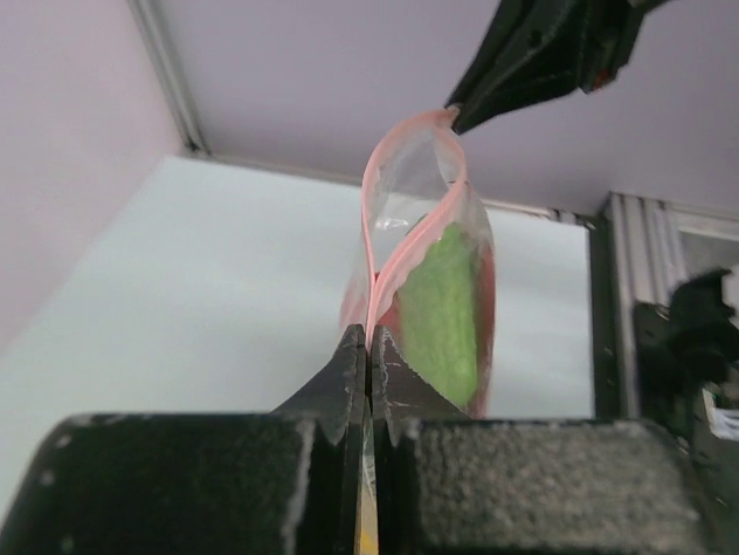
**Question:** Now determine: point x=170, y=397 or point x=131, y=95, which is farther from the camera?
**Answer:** Point x=131, y=95.

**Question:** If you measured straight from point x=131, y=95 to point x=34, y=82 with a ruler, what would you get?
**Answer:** 6.3 inches.

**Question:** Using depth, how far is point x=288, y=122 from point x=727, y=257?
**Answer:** 27.7 inches.

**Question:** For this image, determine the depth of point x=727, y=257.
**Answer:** 25.4 inches.

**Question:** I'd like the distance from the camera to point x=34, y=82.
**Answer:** 21.1 inches.

